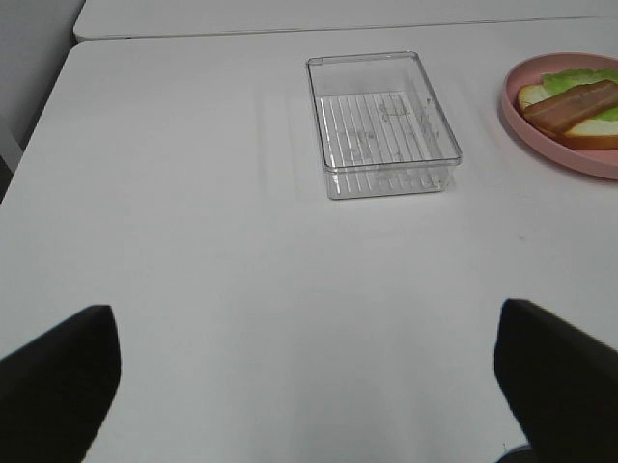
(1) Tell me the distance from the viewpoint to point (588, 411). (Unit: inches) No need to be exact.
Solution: 3
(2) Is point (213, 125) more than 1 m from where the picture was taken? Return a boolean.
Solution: False
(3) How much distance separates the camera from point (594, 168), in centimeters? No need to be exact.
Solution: 48
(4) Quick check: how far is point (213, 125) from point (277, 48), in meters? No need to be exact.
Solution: 0.18
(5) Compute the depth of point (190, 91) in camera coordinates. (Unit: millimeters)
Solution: 602
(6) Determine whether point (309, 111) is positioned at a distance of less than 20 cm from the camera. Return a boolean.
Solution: False
